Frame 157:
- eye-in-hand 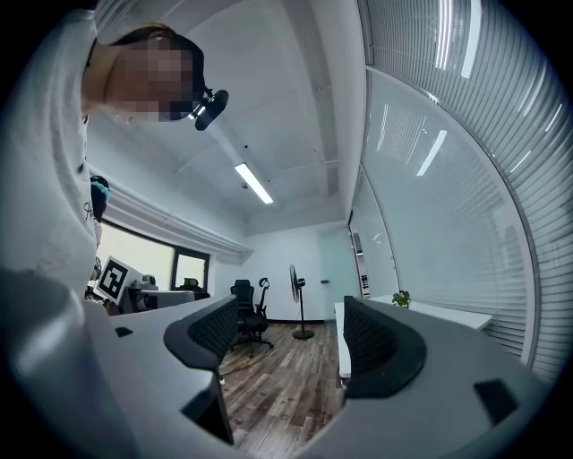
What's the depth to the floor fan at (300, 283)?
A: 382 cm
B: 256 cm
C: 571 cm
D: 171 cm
B
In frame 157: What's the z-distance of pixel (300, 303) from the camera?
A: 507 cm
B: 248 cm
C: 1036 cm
B
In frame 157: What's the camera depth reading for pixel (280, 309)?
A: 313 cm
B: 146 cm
A
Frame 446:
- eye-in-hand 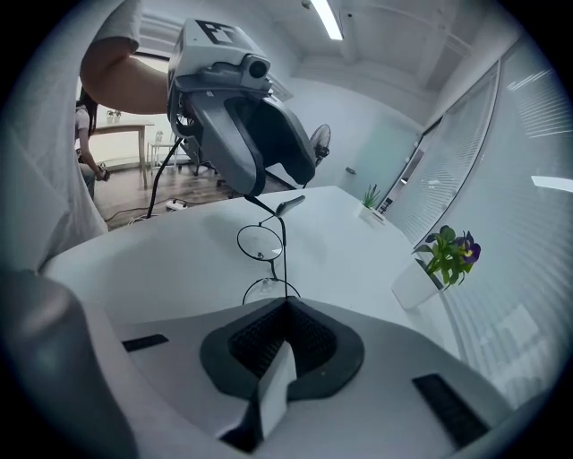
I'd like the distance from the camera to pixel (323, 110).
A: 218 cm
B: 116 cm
A
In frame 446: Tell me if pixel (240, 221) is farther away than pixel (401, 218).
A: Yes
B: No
B
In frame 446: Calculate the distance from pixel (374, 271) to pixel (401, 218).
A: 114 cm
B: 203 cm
A
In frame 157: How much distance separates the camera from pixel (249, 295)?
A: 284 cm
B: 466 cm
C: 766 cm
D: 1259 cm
A
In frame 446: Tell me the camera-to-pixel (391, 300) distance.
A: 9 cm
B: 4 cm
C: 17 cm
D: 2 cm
C
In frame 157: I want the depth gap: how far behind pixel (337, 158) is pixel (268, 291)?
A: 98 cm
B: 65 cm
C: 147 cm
B
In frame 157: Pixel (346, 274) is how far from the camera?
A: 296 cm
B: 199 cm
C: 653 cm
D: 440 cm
A
